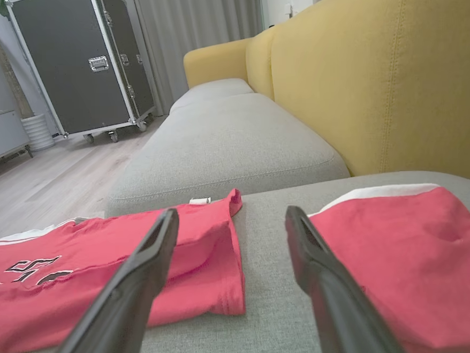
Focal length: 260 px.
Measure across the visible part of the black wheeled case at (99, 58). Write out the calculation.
Real size: about 103.6 cm
Endpoints: (36, 77), (137, 47)
Size in pixels = sqrt((137 - 36)^2 + (77 - 47)^2) = 105 px
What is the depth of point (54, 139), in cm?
324.8
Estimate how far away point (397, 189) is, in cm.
25.8
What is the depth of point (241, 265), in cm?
24.4
